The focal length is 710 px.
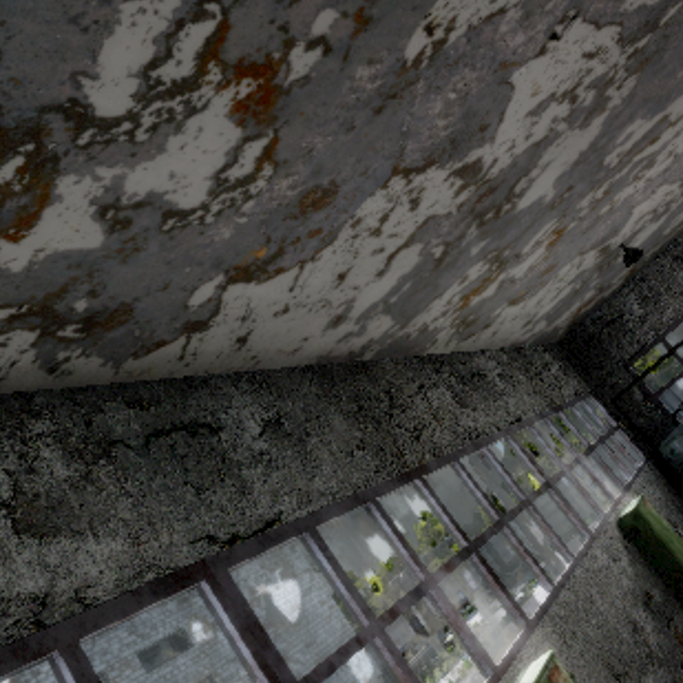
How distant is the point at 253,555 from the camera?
6.44m

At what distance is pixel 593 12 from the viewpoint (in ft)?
20.4

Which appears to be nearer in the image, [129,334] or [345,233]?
[129,334]

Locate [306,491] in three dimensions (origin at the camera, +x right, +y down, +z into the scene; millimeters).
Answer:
(-297, 1527, 7495)

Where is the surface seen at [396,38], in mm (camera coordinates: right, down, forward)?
(423, -2181, 4987)

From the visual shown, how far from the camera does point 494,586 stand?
8.83 m

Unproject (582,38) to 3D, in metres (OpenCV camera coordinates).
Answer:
(2.37, -2.97, 6.52)

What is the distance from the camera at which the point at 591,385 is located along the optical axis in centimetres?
2015

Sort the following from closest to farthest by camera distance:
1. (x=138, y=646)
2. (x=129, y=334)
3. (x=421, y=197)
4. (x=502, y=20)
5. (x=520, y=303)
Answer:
(x=502, y=20) < (x=129, y=334) < (x=421, y=197) < (x=520, y=303) < (x=138, y=646)

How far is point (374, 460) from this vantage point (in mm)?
8834

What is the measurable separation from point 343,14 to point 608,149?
6.37 m

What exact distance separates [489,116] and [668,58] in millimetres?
3269

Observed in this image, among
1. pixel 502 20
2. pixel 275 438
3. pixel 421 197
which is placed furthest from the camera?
pixel 275 438

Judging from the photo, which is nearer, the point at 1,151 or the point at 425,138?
the point at 1,151

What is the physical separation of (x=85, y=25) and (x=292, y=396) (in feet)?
18.0

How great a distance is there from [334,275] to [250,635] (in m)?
3.56

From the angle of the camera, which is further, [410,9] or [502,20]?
[502,20]

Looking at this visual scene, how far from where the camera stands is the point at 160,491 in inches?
244

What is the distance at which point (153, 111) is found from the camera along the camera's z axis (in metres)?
4.33

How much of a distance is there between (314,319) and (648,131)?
235 inches

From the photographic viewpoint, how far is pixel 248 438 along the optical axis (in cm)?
748

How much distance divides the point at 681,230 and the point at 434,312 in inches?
465

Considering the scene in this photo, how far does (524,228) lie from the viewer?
10185mm
